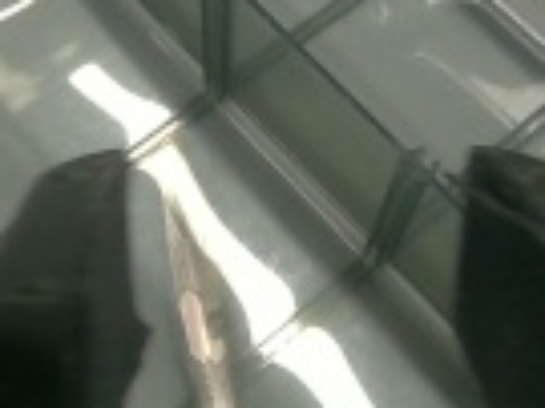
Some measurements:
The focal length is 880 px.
how far is the surface at (288,321) from the surface at (111,345) in real life
[A] 7 in
[B] 3 in
B
what's the real distance the surface at (46,127) to the surface at (264,111)
No need to be exact.
2 in
Compute the depth of the surface at (478,115) in camera coordinates.
[A] 7 in
[B] 13 in
[C] 24 in
[D] 44 in
A
How far would I have to move to get from the surface at (514,224) to the surface at (478,115) in a straight line?
[A] 4 in
[B] 2 in
A
Report the depth value at the surface at (514,224). No need to be exact.
4 in
Determine whether the surface at (264,111) or the surface at (111,345) is closer to the camera.
[A] the surface at (111,345)
[B] the surface at (264,111)
A
